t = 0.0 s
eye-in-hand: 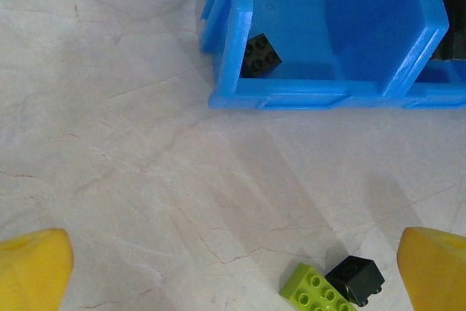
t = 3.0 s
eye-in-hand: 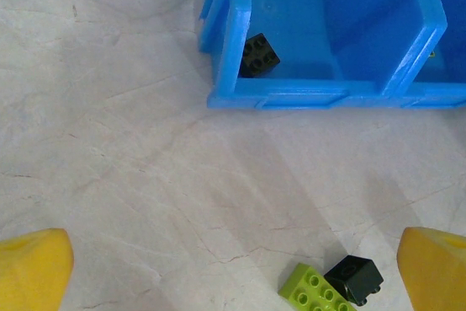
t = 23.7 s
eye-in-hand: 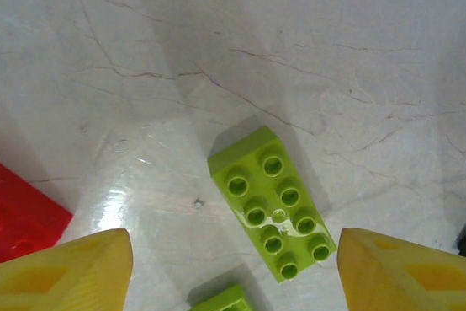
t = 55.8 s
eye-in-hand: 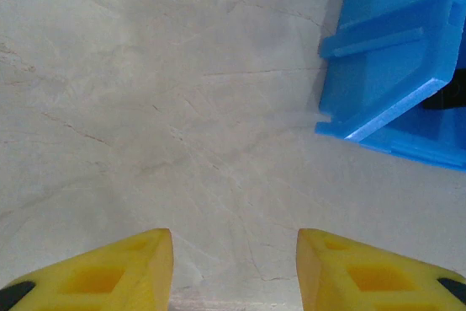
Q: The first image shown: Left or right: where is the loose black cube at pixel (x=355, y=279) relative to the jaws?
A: Going by the photo, right.
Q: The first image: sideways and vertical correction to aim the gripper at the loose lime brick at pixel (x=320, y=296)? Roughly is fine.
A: I'd say 69 millimetres right and 161 millimetres down.
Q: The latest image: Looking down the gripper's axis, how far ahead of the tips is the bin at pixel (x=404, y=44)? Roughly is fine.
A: 106 millimetres forward.
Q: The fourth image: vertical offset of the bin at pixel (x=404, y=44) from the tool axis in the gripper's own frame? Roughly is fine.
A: Approximately 32 millimetres up.
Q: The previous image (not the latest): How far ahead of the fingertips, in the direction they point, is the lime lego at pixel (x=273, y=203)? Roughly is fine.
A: Around 42 millimetres to go.
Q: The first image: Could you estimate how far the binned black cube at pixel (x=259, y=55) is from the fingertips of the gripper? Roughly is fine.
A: The fingertips are 222 millimetres from the binned black cube at pixel (x=259, y=55).
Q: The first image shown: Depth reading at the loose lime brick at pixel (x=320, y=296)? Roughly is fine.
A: Looks like 255 millimetres.
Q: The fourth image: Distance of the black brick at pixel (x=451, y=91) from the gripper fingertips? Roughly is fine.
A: Looks like 257 millimetres.
